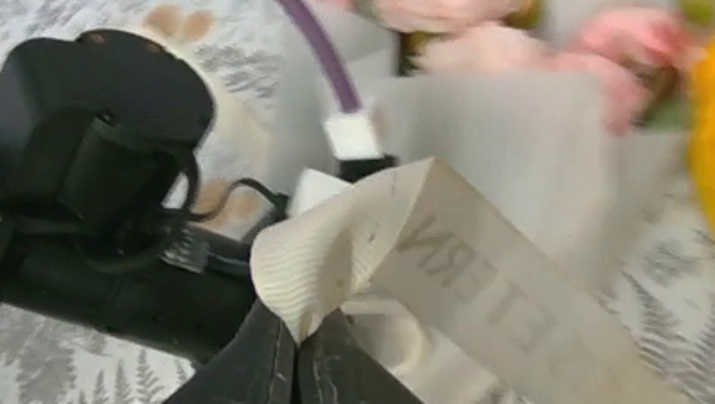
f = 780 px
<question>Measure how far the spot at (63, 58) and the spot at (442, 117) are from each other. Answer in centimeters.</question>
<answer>about 17.6 cm</answer>
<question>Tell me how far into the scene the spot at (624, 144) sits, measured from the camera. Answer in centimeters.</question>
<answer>about 39.8 cm</answer>
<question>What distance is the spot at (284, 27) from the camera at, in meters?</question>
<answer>about 0.582 m</answer>
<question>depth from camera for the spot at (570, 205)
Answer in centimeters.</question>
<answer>about 36.7 cm</answer>
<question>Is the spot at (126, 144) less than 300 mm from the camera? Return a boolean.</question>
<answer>true</answer>
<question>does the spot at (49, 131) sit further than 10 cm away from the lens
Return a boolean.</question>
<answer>true</answer>
